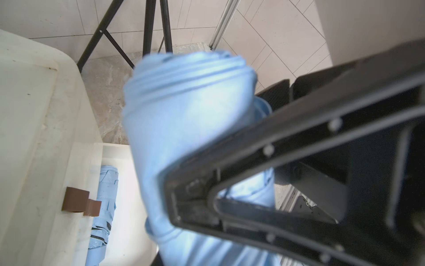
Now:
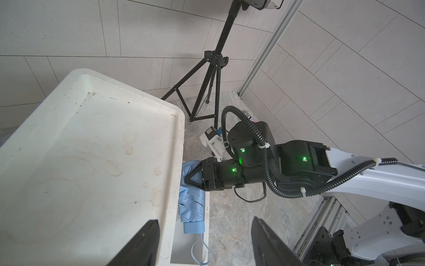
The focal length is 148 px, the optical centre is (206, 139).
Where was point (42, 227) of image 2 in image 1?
out of view
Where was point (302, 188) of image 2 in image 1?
moved
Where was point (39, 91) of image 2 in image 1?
out of view
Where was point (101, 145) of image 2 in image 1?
out of view
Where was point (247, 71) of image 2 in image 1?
[220, 12]
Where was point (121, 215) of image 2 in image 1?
out of view
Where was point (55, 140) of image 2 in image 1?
out of view
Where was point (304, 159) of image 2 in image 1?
moved
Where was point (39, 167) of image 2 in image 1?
out of view
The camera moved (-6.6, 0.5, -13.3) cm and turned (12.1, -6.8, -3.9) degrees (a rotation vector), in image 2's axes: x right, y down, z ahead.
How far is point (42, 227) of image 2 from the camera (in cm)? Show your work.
Same point in image 1: out of view, so can't triangulate
Depth by eye ≈ 15.4 cm
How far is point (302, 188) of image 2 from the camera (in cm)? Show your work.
Same point in image 1: it moved, so can't triangulate
Depth by eye ≈ 22.8 cm
